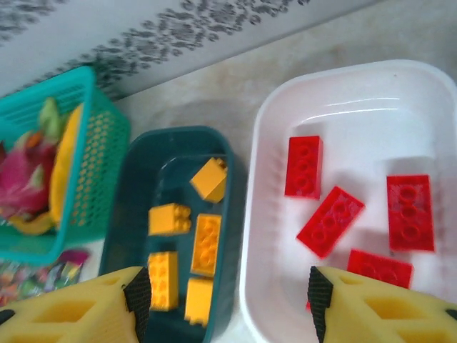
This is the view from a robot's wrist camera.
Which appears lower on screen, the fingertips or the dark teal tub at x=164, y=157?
the fingertips
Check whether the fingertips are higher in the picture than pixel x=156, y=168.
no
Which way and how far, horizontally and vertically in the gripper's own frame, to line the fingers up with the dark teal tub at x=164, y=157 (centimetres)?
8.8cm left, 7.6cm down
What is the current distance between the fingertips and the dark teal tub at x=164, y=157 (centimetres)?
31.6cm
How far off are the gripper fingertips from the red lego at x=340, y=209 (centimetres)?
19.7cm
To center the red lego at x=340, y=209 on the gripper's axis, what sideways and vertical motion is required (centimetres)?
10.4cm right, 7.0cm down
